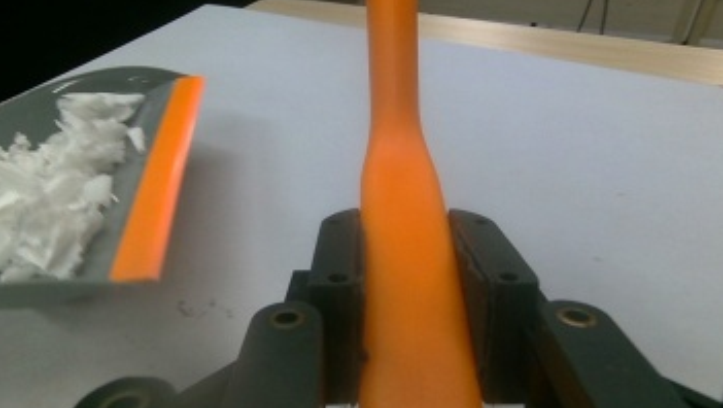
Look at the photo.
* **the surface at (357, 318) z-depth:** 0.078 m
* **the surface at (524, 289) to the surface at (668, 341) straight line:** 0.136 m
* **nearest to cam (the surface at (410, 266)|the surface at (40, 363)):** the surface at (410, 266)
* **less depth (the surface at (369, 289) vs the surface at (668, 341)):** the surface at (369, 289)
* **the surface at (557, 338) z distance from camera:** 0.064 m
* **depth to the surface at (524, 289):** 0.074 m
